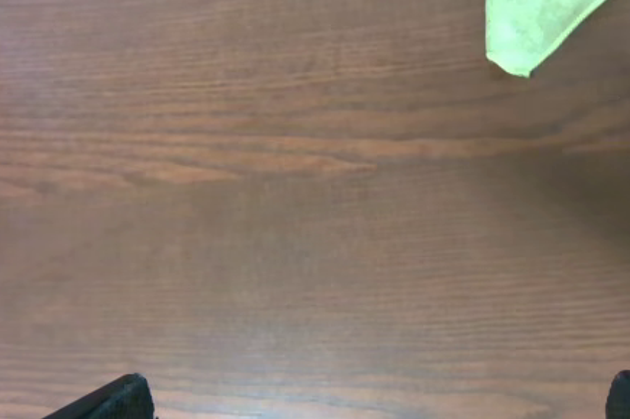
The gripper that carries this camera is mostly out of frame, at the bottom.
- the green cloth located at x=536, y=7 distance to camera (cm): 36.2
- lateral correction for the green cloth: right
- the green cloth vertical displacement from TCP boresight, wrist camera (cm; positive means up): +8.3
